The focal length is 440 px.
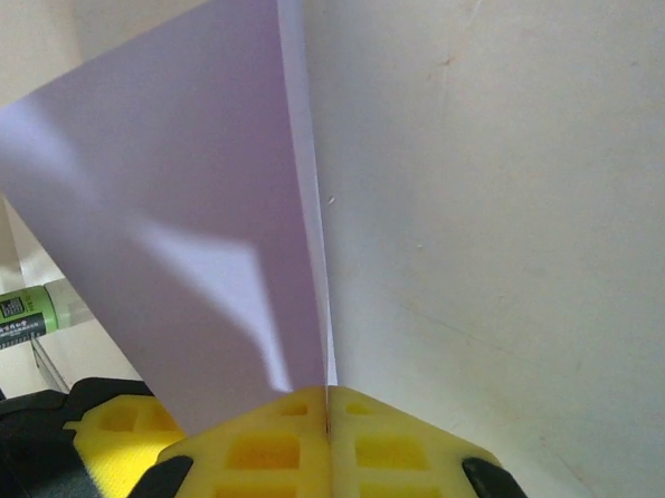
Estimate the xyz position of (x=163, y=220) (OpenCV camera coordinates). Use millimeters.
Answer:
(-48, -8, 124)

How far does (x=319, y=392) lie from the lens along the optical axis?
0.086m

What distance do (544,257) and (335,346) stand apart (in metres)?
0.064

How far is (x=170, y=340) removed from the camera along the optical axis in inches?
5.32

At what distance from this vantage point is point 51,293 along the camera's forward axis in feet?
1.359

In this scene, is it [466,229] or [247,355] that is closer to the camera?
[466,229]

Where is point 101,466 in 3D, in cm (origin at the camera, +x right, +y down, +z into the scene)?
(-6.5, 6.1, 12.0)

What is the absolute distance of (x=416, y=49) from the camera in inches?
3.27

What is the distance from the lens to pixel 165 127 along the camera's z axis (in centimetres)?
12.0

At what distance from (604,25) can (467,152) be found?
2.7cm

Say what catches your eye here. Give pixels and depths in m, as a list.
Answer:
- paper (190, 229): 0.121 m
- green labelled tube (11, 315): 0.394 m

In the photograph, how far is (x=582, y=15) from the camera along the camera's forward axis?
0.064 metres

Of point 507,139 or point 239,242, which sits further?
point 239,242

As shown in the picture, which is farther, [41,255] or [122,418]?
[41,255]

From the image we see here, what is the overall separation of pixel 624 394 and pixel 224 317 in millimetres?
97

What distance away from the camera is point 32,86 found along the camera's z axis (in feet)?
0.922

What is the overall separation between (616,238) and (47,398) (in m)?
0.149

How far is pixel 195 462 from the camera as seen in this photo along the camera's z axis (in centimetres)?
6.1
